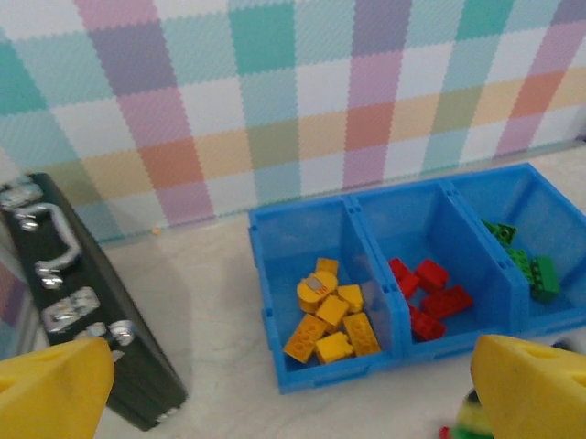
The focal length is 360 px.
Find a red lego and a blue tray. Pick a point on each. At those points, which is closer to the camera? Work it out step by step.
Red lego: pixel (440, 305), depth ≈ 51.2 cm
Blue tray: pixel (412, 221), depth ≈ 60.2 cm
Depths: 51.2 < 60.2
Closer: red lego
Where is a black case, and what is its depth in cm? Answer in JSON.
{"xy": [82, 299], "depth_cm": 31.9}
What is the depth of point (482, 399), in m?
0.089
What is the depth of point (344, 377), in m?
0.443
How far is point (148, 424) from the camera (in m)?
0.417
